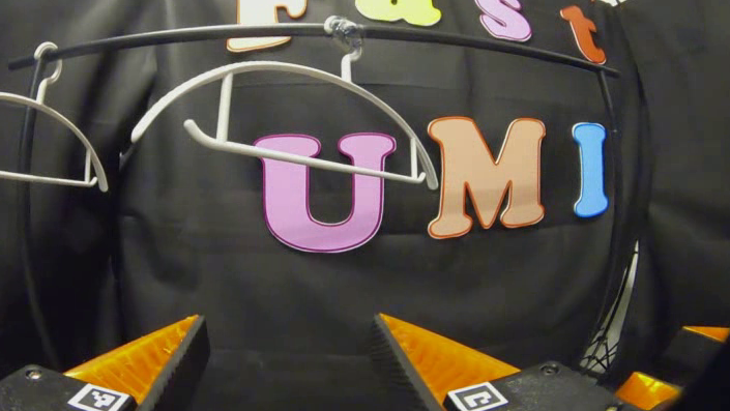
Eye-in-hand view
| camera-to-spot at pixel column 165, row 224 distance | 63.7 centimeters. |
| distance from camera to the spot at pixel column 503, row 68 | 73.5 centimeters. |
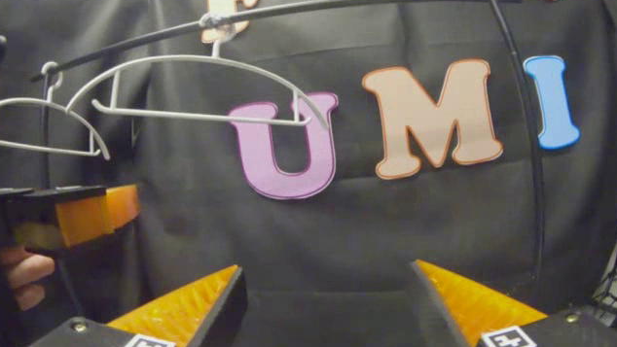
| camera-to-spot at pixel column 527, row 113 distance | 40.0 centimeters. |
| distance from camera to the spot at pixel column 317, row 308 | 76.5 centimeters. |
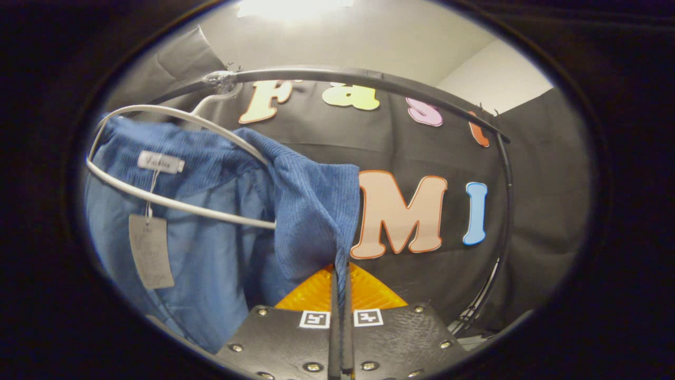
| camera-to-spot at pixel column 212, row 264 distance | 11.8 centimeters. |
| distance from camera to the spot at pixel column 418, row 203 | 51.6 centimeters. |
